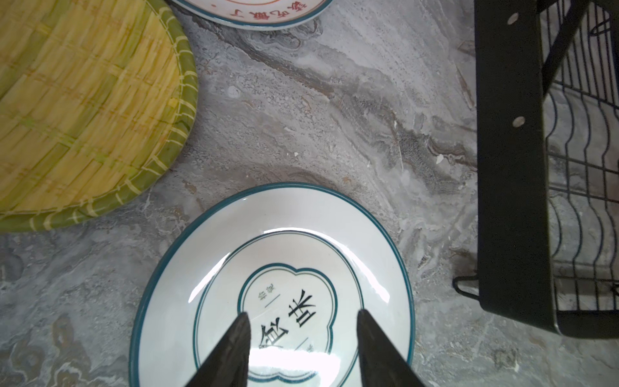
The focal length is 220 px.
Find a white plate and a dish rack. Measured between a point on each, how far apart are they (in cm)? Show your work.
White plate: at (287, 254), depth ≈ 17.9 cm
Dish rack: at (538, 38), depth ≈ 18.0 cm
Gap in the image plane ≈ 26.8 cm
Depth gap = 18.0 - 17.9 = 0.1 cm
Distance = √(gap in the image plane² + depth gap²) = √(26.8² + 0.1²) = 26.8 cm
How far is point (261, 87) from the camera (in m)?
0.189
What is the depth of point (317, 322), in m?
0.177
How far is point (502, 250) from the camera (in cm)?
18.2
